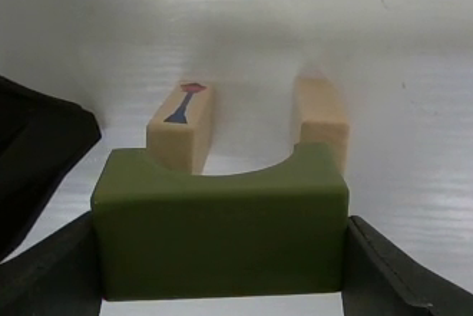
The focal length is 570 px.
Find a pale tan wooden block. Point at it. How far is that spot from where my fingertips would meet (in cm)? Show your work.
Where the fingertips would meet: at (222, 227), depth ~ 14.9 cm
Pale tan wooden block: at (323, 122), depth ~ 16.7 cm
Forward = object depth - fingertip depth = 16.7 - 14.9 = 1.8 cm
Right of the fingertips ~ 2.9 cm
Down from the fingertips ~ -2.9 cm
Total distance = sqrt(forward**2 + right**2 + down**2) = sqrt(1.8**2 + 2.9**2 + (-2.9)**2) = 4.5 cm
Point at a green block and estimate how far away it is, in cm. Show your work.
Location: (263, 231)
Edges: (94, 225), (347, 217)
Apparent size = sqrt((347 - 94)**2 + (225 - 217)**2) = 253 px
Physical size ~ 5.9 cm
Distance from the camera = focal length * physical size / apparent size = 570 * 5.9 / 253 = 13.3 cm
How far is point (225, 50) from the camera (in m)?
0.219
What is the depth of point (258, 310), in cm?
25.8
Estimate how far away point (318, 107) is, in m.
0.182
